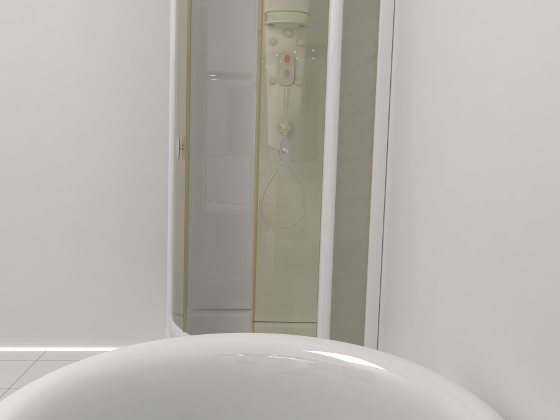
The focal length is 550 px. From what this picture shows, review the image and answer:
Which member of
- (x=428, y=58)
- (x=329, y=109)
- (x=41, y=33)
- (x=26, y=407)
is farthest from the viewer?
(x=41, y=33)

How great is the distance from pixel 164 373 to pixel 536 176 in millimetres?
911

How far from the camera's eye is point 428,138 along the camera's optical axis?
65.4 inches

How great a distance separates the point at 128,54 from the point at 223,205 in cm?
93

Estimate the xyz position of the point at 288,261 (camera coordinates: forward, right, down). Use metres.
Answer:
(2.13, 0.03, 0.20)

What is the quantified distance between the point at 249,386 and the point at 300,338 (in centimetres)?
17

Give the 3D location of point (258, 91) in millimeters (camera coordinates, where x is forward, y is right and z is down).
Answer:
(2079, -82, -452)

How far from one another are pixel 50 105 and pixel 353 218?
1754mm

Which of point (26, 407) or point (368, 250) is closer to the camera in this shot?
point (26, 407)

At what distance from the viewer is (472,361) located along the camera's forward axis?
4.31 feet

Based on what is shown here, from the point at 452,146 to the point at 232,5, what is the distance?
1.80 meters

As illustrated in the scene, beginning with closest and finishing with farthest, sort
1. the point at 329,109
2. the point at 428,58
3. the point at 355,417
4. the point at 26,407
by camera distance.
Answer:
the point at 26,407, the point at 355,417, the point at 428,58, the point at 329,109

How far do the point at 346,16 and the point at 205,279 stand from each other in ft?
5.27

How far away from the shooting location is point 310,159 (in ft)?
6.84

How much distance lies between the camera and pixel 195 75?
9.43ft

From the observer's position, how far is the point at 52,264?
296cm

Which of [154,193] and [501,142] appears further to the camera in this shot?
[154,193]

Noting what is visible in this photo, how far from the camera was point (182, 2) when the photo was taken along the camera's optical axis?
236cm

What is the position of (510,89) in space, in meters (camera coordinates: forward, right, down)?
(1.15, 0.49, -0.26)

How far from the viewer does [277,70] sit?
2.06m

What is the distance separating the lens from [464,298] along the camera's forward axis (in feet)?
4.48

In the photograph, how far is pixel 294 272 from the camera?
6.99ft

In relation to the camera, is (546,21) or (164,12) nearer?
(546,21)
